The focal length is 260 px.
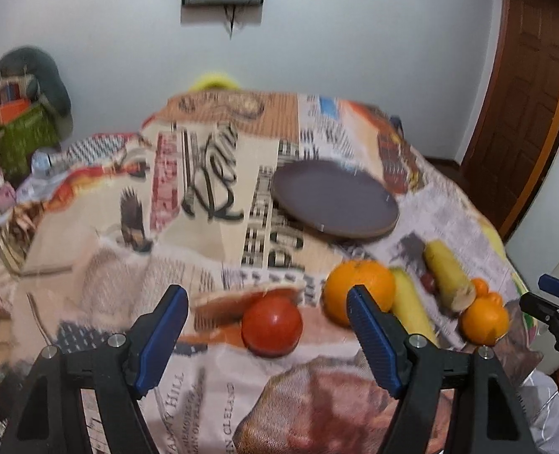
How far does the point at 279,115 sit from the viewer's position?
598 mm

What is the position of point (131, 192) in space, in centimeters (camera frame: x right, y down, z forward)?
(-20.0, -4.6, 30.6)

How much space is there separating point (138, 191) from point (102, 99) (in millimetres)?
1270

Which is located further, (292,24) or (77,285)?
(292,24)

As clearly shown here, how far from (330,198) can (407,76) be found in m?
1.589

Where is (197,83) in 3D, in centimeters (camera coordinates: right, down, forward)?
(-42.7, -76.1, 116.4)

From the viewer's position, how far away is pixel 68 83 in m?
0.899

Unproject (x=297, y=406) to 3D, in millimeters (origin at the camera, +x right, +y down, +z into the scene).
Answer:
(15, 132, 155)

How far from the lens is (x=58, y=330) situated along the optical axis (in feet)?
0.625

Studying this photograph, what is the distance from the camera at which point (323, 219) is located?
33.3cm

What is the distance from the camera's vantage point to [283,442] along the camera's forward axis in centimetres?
13.6

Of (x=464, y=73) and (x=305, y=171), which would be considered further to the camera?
(x=464, y=73)

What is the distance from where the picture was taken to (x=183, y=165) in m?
0.392

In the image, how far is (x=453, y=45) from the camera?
119.5 centimetres

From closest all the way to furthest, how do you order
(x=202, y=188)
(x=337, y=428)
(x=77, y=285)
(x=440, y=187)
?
(x=337, y=428)
(x=77, y=285)
(x=202, y=188)
(x=440, y=187)

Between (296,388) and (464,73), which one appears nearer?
(296,388)

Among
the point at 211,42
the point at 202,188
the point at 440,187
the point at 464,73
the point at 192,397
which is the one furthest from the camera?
the point at 464,73

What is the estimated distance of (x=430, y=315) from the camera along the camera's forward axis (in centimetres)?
23.7

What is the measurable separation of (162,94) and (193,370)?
1.403m

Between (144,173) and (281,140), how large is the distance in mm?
289

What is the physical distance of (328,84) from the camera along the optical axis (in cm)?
134.0

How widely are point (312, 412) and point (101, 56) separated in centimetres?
159.1

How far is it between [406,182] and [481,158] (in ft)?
6.405
